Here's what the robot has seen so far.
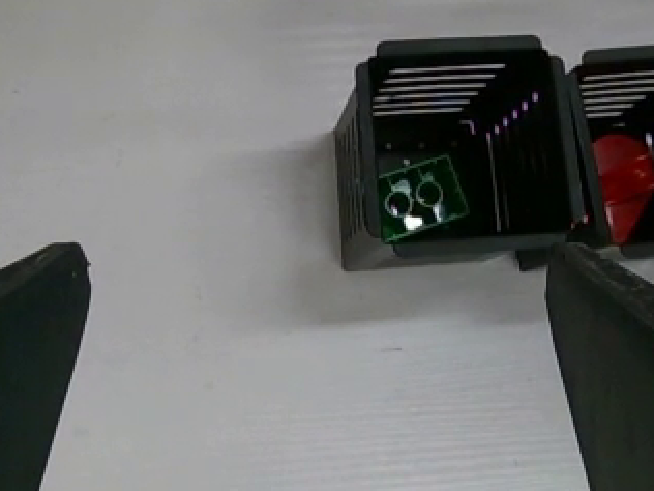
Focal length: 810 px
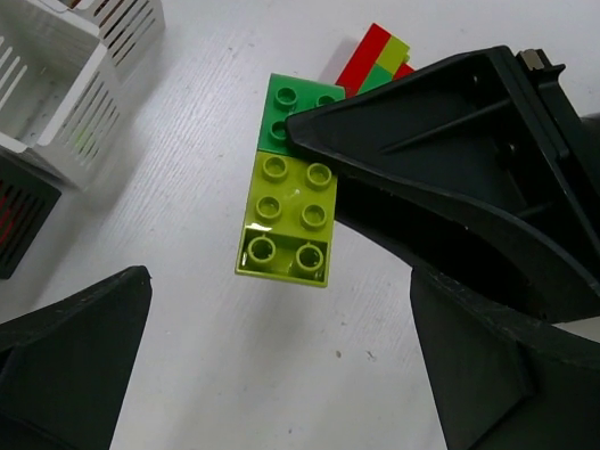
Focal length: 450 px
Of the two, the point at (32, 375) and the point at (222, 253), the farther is the point at (222, 253).
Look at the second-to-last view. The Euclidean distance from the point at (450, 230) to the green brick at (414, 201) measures 0.024 m.
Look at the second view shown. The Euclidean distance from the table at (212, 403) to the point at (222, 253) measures 0.116 m.
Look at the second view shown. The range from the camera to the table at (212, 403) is 0.338 m.
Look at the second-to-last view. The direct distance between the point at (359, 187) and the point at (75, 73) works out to 0.167 m.
